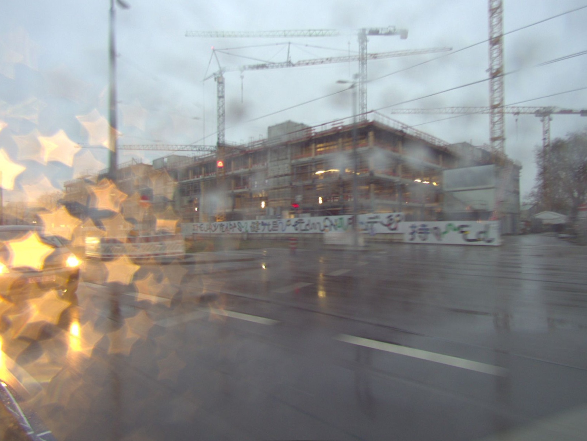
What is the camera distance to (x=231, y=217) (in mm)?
80060

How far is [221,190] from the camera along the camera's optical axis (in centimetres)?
7122

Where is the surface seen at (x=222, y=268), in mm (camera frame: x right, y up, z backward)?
(-2583, -1700, -13425)

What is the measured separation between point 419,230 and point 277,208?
111 ft

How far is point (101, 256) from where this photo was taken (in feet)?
55.7

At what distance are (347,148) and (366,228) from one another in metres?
18.2

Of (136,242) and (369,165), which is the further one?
(369,165)

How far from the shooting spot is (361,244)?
996 inches

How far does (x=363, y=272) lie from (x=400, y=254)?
26.5 meters

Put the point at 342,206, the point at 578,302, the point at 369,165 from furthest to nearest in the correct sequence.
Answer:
1. the point at 342,206
2. the point at 369,165
3. the point at 578,302

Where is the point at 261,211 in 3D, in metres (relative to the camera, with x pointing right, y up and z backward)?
(-5.73, 1.60, -67.07)

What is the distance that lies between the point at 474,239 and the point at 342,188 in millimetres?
26256

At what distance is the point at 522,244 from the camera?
101ft

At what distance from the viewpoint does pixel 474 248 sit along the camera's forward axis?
3097 centimetres

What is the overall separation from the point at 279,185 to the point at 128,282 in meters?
48.8

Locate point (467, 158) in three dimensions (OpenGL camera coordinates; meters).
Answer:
(37.67, 12.91, -77.90)

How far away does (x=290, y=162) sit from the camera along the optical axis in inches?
2474

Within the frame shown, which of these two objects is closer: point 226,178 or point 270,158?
point 270,158

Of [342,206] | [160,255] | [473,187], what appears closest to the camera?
[160,255]

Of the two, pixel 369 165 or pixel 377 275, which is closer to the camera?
pixel 377 275

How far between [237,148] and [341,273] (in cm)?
6400

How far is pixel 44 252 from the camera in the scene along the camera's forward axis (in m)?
8.46

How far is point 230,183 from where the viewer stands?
80250 mm
